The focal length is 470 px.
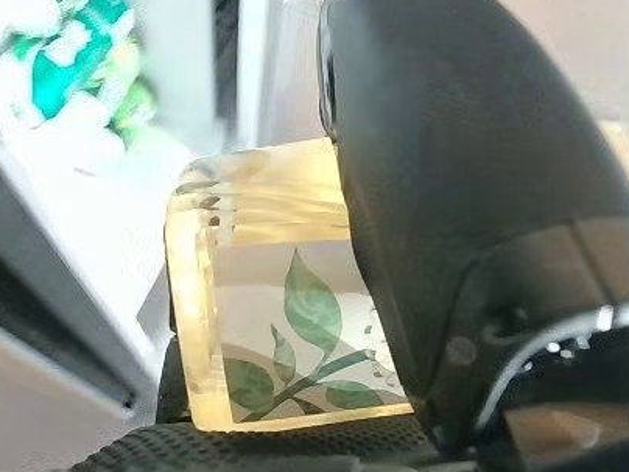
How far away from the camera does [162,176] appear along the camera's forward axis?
728mm

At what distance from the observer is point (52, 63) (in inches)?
20.75

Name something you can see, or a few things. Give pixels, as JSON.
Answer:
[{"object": "bottle", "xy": [276, 317]}]

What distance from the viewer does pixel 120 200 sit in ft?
2.274

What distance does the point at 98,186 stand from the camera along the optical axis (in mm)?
680

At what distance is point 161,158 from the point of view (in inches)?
28.65

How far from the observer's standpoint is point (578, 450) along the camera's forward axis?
0.162 ft

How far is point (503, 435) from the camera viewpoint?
0.172 feet
